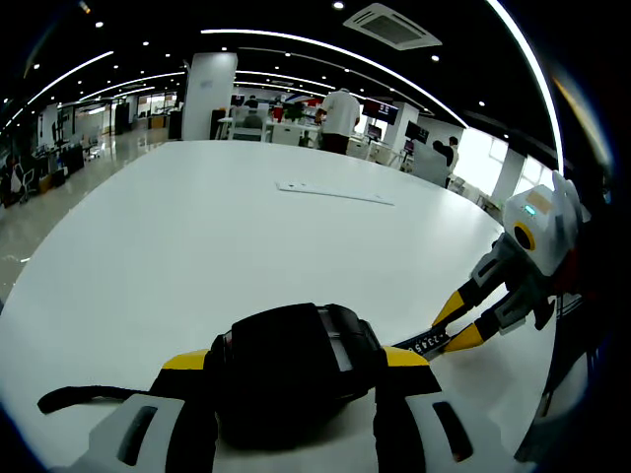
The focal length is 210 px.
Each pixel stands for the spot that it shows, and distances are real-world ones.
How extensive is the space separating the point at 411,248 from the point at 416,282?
8.2 centimetres

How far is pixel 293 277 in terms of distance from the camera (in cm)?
20.7

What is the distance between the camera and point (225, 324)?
0.491 feet

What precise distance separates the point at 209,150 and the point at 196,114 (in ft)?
15.36

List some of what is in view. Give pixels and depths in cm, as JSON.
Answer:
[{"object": "black tape measure case", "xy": [293, 371], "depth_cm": 6.7}]

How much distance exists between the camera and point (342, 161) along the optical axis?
0.71m

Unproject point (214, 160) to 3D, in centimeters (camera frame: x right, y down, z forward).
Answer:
(-24.1, -23.2, 47.6)

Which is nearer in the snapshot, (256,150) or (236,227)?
(236,227)

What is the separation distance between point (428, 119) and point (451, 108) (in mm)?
1657

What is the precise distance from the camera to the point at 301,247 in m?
0.25

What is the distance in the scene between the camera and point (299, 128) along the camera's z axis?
274.5cm

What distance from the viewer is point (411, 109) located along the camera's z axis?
487.3cm

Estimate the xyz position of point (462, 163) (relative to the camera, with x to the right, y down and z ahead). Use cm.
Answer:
(441.2, -241.1, 429.4)

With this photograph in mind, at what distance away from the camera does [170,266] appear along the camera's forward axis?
18.1cm

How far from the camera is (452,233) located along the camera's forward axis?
0.41m

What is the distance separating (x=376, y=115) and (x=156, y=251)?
15.677 ft

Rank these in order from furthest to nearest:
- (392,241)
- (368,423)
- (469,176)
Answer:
(469,176) > (392,241) > (368,423)

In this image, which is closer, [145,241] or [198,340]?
[198,340]
